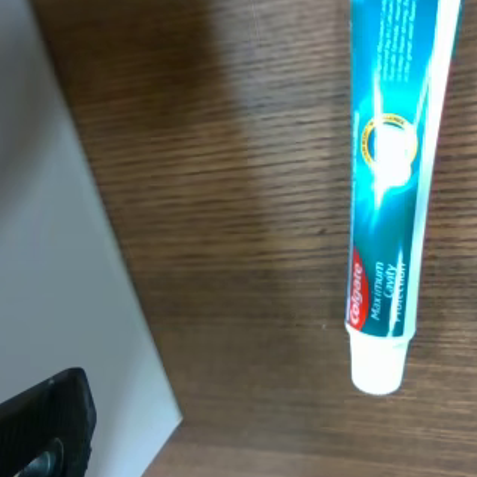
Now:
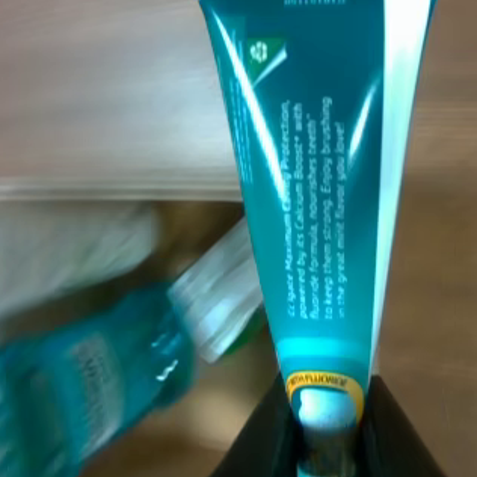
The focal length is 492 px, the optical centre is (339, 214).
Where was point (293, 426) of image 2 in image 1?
on the gripper
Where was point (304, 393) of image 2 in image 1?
moved
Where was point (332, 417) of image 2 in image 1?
moved
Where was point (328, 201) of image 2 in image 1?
moved
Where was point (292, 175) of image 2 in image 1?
moved
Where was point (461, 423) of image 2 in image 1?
[270, 328]
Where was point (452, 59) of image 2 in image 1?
out of view
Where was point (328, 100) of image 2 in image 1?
moved
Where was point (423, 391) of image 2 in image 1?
[207, 292]
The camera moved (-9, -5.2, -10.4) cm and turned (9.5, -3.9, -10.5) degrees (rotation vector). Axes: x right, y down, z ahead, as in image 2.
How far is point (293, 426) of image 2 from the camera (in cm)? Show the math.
Match in image 1: it moves with the camera, so can't triangulate
Depth: about 7.2 cm
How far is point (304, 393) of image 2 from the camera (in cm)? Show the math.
Match in image 1: it moved, so can't triangulate
Depth: about 7.2 cm
